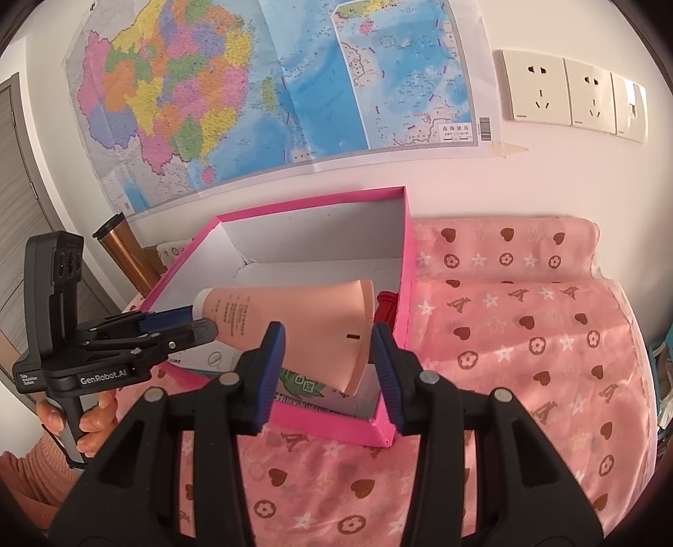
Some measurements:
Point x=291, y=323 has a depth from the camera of 5 in.
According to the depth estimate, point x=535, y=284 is 10 in from the camera.
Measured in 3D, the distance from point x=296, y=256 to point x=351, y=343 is 11 in.
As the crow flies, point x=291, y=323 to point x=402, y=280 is 3 in.
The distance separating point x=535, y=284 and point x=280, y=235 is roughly 14 in.
